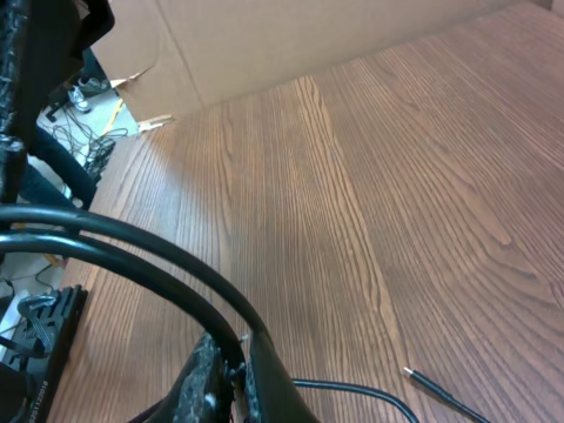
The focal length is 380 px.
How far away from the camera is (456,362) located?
31.7 centimetres

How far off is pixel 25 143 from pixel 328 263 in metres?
0.359

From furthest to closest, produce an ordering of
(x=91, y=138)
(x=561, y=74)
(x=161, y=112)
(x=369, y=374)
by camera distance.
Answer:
(x=91, y=138)
(x=161, y=112)
(x=561, y=74)
(x=369, y=374)

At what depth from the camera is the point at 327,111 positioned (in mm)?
625

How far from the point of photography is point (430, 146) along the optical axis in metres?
0.499

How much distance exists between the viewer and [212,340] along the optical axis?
0.271ft

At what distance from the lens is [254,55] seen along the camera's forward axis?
2.302 feet

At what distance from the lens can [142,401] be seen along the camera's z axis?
359 mm

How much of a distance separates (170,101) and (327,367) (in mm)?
590

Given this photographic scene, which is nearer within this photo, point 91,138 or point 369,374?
point 369,374

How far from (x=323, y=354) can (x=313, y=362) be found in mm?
12

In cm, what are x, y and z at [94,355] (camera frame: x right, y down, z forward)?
(-21.2, 16.3, 41.1)

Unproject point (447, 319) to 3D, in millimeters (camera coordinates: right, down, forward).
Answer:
(141, 92, 342)

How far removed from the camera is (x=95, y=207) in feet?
2.040

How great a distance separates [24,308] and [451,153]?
570 millimetres

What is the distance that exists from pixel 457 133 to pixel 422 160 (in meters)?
0.063

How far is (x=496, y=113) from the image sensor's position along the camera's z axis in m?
0.510

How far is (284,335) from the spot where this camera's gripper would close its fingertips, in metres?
0.288

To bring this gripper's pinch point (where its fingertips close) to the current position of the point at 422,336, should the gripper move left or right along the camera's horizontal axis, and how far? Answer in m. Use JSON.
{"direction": "right", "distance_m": 0.128}

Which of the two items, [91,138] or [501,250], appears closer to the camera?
[501,250]

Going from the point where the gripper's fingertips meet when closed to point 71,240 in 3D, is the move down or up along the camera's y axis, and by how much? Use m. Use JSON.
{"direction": "up", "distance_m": 0.029}

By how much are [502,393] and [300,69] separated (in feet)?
1.994

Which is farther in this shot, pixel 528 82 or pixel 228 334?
pixel 528 82

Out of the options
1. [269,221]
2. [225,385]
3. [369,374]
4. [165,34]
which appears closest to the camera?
[225,385]

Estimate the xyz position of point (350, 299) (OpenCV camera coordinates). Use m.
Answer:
(0.066, 0.085, 0.379)

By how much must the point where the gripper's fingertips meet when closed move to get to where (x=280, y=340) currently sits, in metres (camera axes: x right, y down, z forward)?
(0.007, 0.089, 0.273)

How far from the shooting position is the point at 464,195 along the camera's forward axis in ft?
1.414
